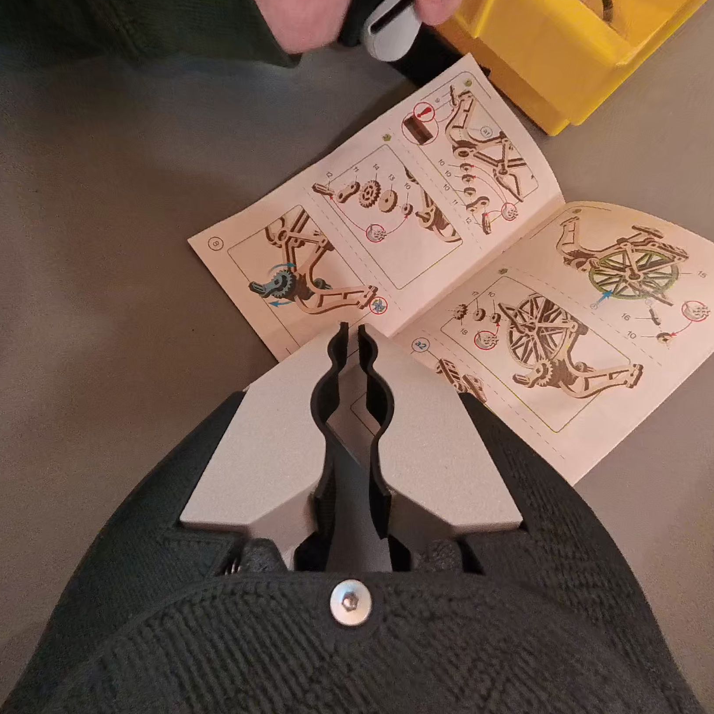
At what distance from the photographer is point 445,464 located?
75 mm

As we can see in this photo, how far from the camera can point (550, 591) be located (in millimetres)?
55

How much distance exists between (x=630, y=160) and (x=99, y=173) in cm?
26.6

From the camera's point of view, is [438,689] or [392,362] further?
[392,362]

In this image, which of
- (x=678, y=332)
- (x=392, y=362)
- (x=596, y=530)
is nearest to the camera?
(x=596, y=530)

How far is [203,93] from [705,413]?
11.18 inches

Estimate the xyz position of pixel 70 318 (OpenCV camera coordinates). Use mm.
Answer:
(-117, -16, 143)

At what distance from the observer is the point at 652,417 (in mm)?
166

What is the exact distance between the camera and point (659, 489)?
15.9 cm

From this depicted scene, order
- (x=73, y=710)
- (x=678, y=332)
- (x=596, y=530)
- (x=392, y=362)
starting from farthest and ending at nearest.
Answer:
(x=678, y=332) > (x=392, y=362) > (x=596, y=530) > (x=73, y=710)

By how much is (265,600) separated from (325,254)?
0.14 meters

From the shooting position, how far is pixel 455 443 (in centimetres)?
8.1

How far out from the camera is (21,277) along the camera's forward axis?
0.14 m

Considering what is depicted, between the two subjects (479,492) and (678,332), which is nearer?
(479,492)

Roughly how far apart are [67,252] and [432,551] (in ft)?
0.59

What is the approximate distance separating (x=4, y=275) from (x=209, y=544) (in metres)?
0.16

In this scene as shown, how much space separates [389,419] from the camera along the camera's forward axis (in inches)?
3.47

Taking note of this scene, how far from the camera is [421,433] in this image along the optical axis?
8.3 centimetres

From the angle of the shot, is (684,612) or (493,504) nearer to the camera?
(493,504)

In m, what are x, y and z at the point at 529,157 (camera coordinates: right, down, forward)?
(0.086, -0.100, 0.177)

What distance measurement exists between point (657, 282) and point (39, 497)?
0.819 ft

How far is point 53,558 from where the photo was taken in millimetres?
127

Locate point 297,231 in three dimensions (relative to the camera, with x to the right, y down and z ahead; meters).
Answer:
(-0.028, -0.058, 0.162)
